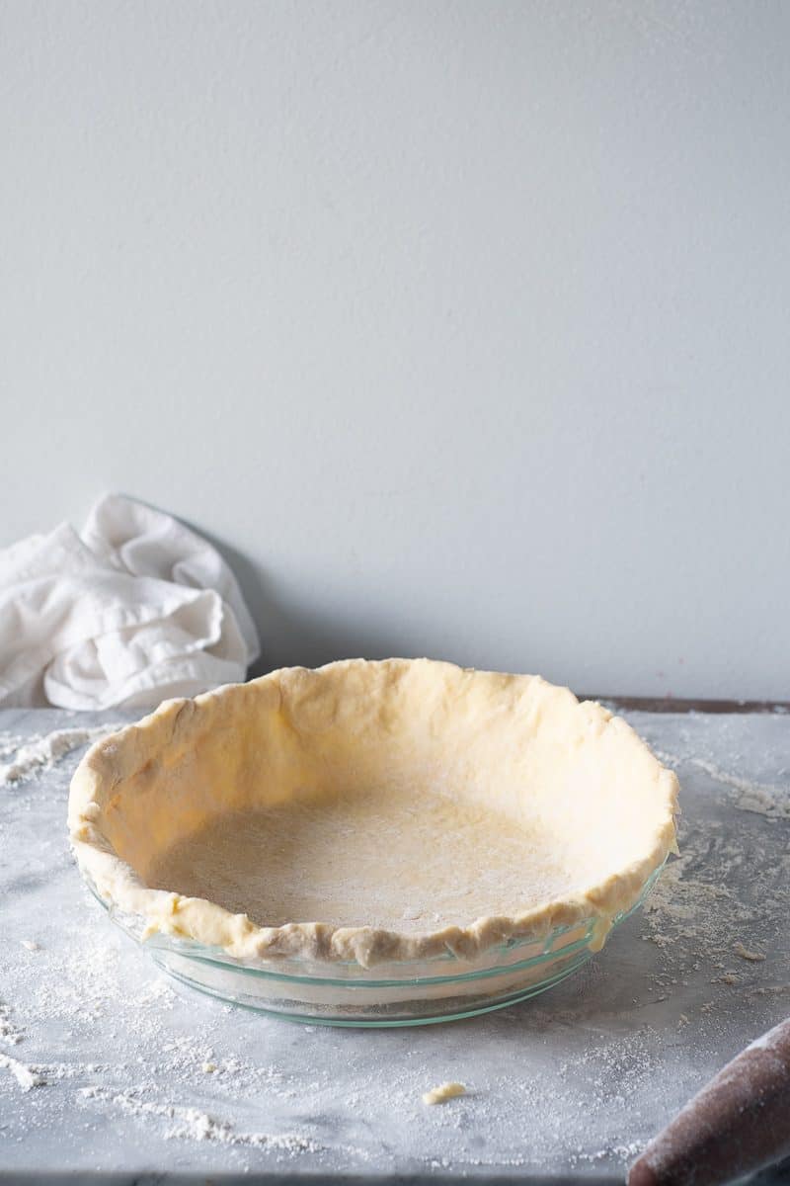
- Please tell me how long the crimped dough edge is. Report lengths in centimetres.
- Probably 23.0 cm.
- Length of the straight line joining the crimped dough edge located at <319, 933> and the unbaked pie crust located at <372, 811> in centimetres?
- Close to 20.2 cm.
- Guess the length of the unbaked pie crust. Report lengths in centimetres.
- About 27.3 cm.
